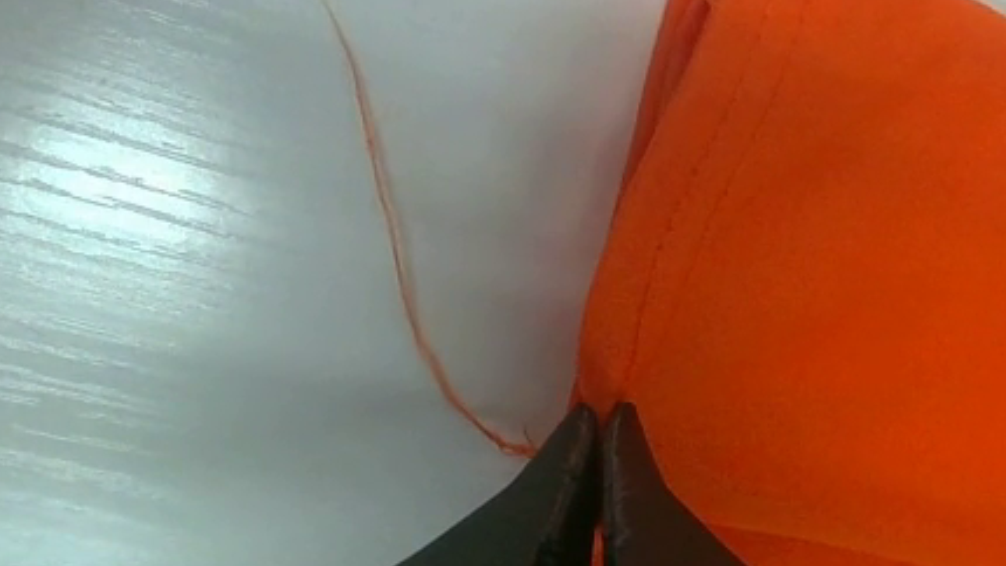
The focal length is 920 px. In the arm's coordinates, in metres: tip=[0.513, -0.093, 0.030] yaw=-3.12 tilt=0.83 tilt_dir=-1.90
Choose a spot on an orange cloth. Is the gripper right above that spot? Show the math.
Orange cloth: pixel (946, 307)
Where the gripper would land: (573, 402)
Offset right in the image ≈ 0.074 m
Offset up in the image ≈ 0.015 m
Image right, in the arm's axes = (cos(yaw), sin(yaw)) = (cos(-3.12), sin(-3.12)) = (-1.000, -0.022)
Image up, in the arm's axes = (-sin(yaw), cos(yaw)) = (0.022, -1.000)
Move = offset right × image right + offset up × image up = 0.074 × (-1.000, -0.022) + 0.015 × (0.022, -1.000) = (-0.074, -0.017) m
New position = tip + move = (0.513, -0.093) + (-0.074, -0.017) = (0.439, -0.110) m
Length of the move = √((-0.074)² + (-0.017)²) = 0.076 m
Lined up (within 0.02 m)? 0.076 ≥ 0.02, so no
